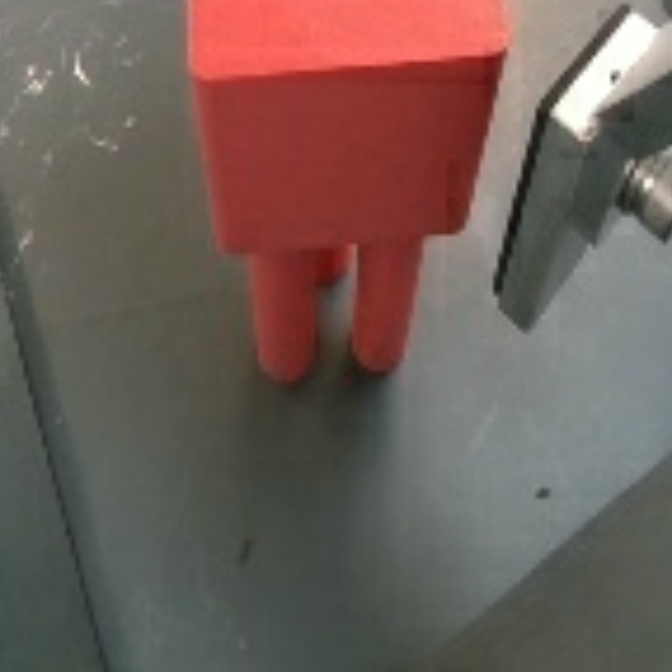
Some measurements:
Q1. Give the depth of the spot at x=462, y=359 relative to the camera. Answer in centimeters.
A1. 20.9 centimeters

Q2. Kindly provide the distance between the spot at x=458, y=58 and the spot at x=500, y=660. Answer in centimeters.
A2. 10.0 centimeters

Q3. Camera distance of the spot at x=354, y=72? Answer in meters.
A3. 0.114 meters

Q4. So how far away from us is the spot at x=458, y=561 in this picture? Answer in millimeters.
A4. 190 millimeters

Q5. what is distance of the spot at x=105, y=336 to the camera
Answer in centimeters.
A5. 20.9 centimeters

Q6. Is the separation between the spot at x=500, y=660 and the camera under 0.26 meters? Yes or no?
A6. yes

